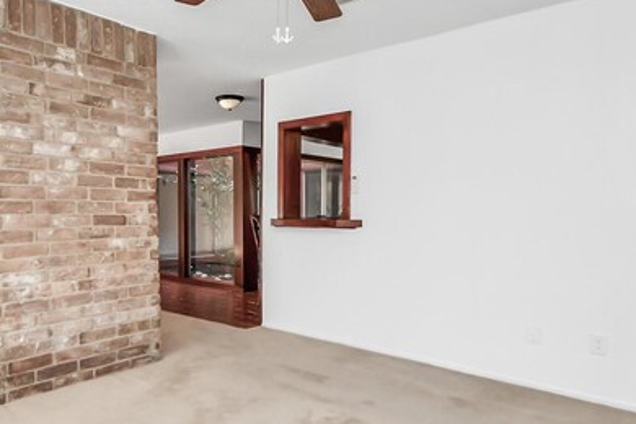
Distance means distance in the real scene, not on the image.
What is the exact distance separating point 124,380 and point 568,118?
10.7 ft

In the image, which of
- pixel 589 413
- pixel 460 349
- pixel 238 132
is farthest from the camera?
pixel 238 132

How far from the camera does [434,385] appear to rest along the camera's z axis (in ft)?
10.5

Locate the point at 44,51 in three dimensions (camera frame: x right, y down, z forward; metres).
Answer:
(-1.68, -0.99, 2.77)

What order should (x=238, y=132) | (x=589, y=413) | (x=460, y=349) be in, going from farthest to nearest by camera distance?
(x=238, y=132) → (x=460, y=349) → (x=589, y=413)

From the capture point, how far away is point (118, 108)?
10.4ft

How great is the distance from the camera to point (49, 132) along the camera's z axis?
2787 mm

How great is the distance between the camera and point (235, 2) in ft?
9.58

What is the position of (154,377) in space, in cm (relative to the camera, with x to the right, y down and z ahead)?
(-111, 111, 310)

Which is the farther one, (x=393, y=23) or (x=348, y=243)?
(x=348, y=243)

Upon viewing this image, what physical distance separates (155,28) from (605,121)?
295 cm

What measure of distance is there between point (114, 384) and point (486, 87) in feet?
10.4

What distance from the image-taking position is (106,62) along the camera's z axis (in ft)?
10.2

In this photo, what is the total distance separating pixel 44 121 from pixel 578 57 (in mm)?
3289

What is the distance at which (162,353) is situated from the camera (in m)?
3.62

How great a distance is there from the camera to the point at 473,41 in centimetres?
350

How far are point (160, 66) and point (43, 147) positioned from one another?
1.73 m

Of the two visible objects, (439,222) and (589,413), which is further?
(439,222)

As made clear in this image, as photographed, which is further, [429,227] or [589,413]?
[429,227]

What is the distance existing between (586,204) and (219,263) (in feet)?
18.0

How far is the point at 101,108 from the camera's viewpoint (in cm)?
308

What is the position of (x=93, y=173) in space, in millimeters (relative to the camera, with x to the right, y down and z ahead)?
(-1499, -255, 3032)

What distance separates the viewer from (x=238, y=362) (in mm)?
3513
